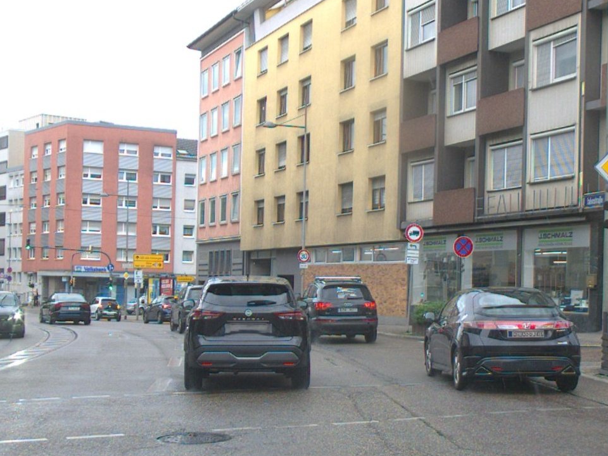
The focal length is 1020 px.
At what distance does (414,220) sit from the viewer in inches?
1614

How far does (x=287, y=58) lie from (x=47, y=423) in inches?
1811

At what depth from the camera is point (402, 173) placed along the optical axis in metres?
41.9

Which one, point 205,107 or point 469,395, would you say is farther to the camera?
point 205,107

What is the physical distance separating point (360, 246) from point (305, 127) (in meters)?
8.16

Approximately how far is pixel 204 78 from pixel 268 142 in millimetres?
15360

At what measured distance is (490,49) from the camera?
36.6 metres

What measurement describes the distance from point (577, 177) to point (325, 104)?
20.5 metres

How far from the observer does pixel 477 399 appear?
13.7 m

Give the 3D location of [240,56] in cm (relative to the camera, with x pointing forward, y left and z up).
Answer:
(6414, 391, 1020)

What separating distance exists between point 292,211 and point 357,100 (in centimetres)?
886

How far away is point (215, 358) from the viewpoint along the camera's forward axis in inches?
540

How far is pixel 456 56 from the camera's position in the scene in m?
38.2

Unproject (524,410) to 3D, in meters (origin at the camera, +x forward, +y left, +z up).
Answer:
(12.04, -2.60, -2.05)

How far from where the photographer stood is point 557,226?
33.0 metres

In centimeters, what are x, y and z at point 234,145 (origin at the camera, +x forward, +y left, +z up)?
(6360, 429, 482)

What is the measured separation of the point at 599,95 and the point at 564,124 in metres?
1.36

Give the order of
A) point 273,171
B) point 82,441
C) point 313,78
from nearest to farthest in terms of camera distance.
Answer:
point 82,441, point 313,78, point 273,171

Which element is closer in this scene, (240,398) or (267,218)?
(240,398)

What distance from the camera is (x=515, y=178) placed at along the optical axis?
115 ft

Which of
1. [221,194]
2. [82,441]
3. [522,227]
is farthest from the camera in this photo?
[221,194]

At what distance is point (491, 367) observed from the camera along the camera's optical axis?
13906mm

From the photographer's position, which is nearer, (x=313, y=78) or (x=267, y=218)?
(x=313, y=78)
